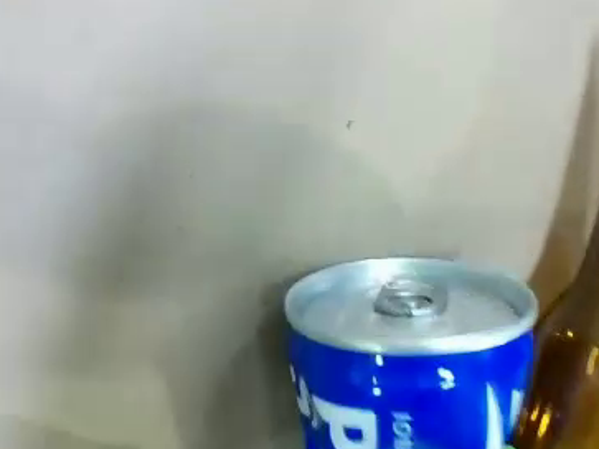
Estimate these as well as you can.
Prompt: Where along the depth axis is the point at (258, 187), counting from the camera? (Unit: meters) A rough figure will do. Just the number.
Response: 0.13

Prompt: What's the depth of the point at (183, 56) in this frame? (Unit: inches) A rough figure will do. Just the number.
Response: 5

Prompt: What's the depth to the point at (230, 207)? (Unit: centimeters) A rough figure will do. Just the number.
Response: 13

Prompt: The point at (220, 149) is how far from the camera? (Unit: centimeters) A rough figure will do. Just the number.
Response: 13

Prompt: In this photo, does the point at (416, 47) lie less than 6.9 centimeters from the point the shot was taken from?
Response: No.

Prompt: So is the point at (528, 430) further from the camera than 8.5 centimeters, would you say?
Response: Yes.

